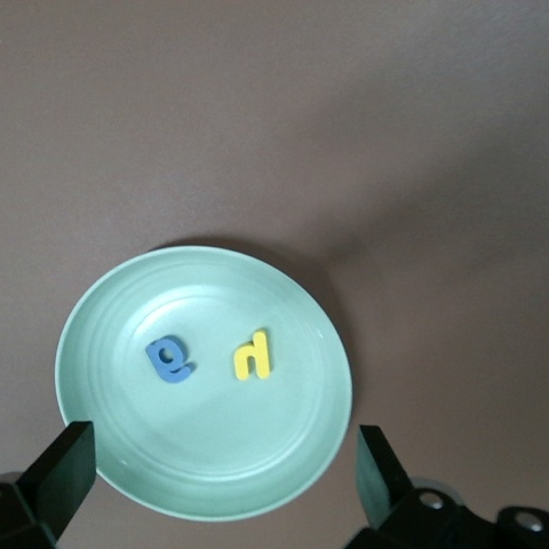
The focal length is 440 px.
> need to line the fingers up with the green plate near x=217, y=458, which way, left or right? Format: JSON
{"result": "left"}
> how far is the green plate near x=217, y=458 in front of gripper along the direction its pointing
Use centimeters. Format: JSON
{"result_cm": 15.5}
